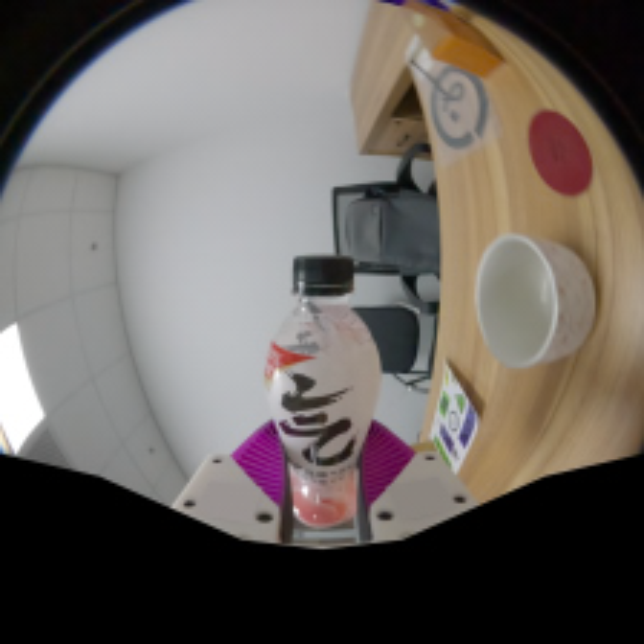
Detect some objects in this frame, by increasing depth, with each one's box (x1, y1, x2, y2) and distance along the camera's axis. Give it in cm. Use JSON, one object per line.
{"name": "colorful printed card", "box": [431, 362, 477, 474], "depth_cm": 36.3}
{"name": "black office chair", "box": [331, 144, 440, 316], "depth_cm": 105.8}
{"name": "black office chair", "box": [354, 305, 437, 394], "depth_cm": 126.9}

